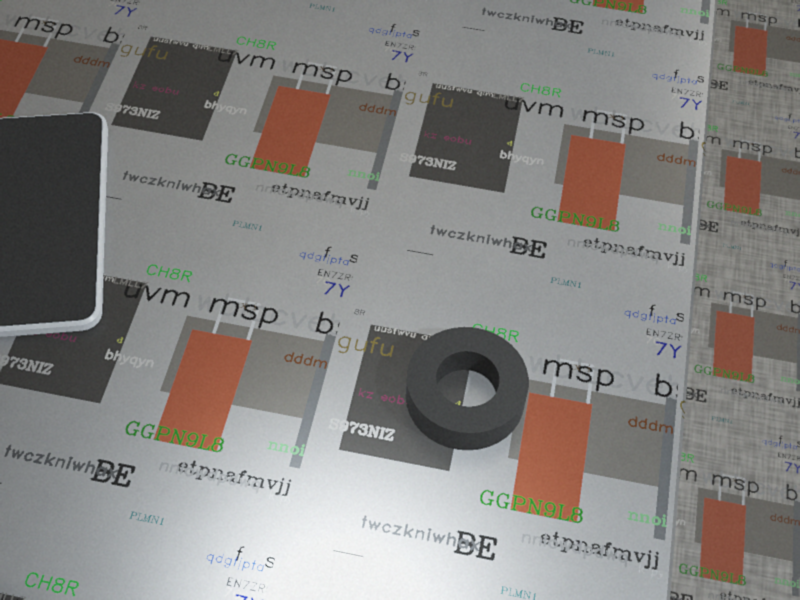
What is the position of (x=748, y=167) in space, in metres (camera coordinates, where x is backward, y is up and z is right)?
(-1.763, 0.193, 0.508)

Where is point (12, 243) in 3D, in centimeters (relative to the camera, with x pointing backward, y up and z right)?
(-65.9, 3.1, -21.1)

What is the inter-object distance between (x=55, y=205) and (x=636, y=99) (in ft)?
1.151

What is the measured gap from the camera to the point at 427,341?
61.8 cm

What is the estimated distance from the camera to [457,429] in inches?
23.25

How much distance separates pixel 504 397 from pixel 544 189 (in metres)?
0.153

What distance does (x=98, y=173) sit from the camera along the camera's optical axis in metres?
0.688

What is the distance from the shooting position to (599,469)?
60.1 cm

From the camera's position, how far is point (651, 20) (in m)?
0.780

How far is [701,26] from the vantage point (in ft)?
2.554

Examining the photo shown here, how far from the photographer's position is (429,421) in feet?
1.950

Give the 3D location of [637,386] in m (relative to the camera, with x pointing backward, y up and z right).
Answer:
(-0.629, -0.045, 0.123)

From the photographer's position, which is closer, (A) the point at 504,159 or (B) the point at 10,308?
(B) the point at 10,308

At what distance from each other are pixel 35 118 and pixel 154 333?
0.544 feet

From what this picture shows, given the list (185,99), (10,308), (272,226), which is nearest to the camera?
(10,308)

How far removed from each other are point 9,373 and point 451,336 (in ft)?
0.750

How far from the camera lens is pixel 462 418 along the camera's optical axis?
0.594m

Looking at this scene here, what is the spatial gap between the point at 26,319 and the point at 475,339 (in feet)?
0.770

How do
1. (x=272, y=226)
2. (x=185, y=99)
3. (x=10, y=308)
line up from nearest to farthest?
(x=10, y=308), (x=272, y=226), (x=185, y=99)

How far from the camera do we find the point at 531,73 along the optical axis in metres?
0.751

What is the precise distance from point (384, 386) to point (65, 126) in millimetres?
251

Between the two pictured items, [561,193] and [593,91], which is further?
[593,91]
